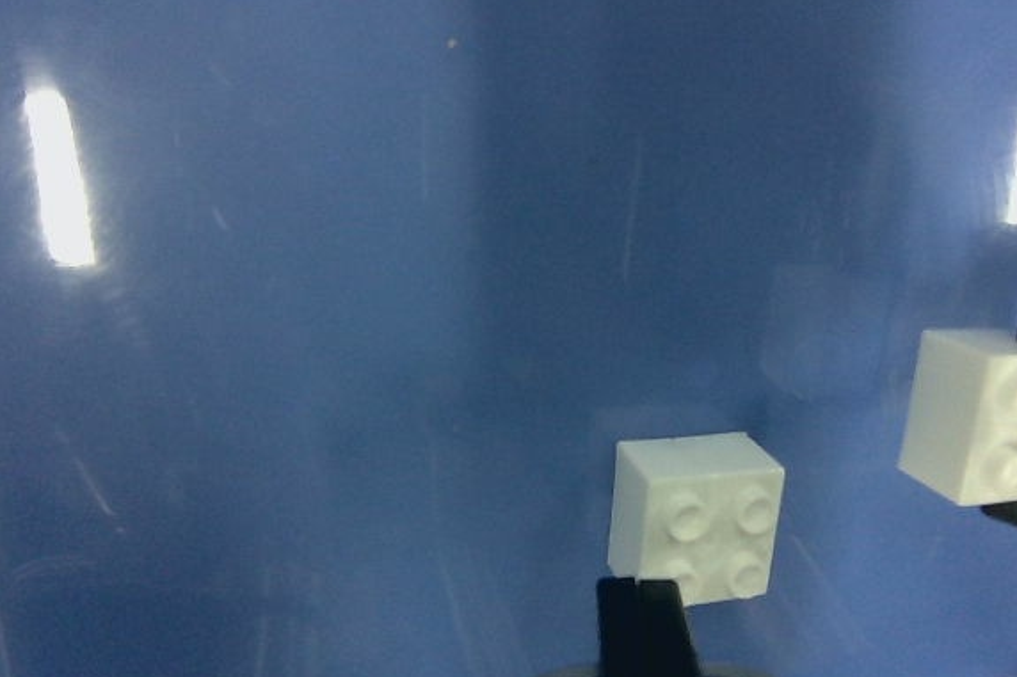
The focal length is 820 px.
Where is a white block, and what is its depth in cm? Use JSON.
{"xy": [696, 510], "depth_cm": 17.2}
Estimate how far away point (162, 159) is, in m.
0.142
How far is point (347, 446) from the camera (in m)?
0.168
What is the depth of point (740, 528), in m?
0.177
